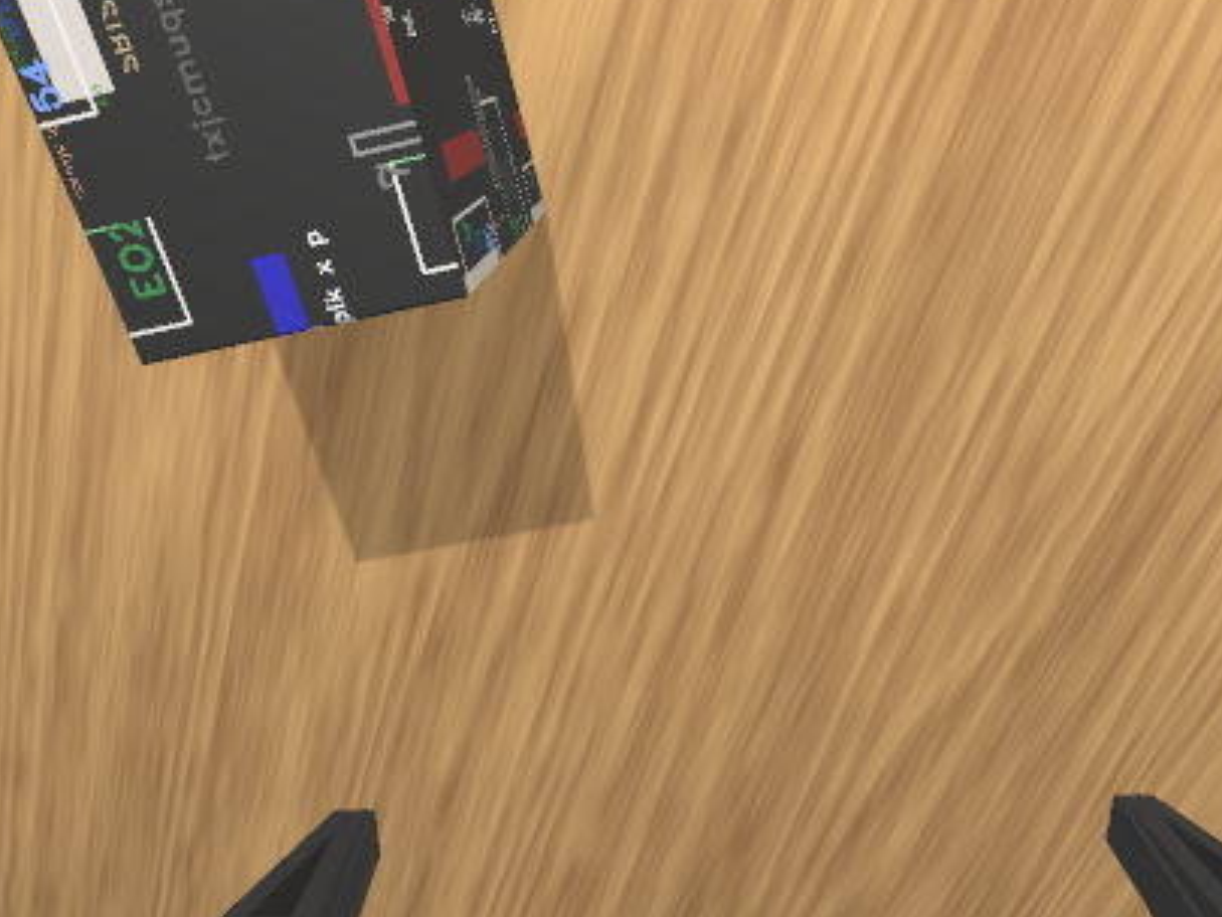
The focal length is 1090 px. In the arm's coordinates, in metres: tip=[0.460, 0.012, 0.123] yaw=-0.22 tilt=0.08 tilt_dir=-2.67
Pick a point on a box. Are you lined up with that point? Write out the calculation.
Box: pixel (251, 67)
Where the gripper would land: (731, 387)
Gap right in the image ≈ -0.079 m
Gap up in the image ≈ 0.083 m
Image right, in the arm's axes = (cos(yaw), sin(yaw)) = (cos(-0.22), sin(-0.22)) = (0.976, -0.218)
Image up, in the arm's axes = (-sin(yaw), cos(yaw)) = (0.218, 0.976)
Move = gap right × image right + gap up × image up = -0.079 × (0.976, -0.218) + 0.083 × (0.218, 0.976) = (-0.059, 0.098) m
New position = tip + move = (0.460, 0.012) + (-0.059, 0.098) = (0.401, 0.110) m
Distance to move = √((-0.059)² + 0.098²) = 0.114 m
Lined up (within 0.02 m)? 0.114 ≥ 0.02, so no
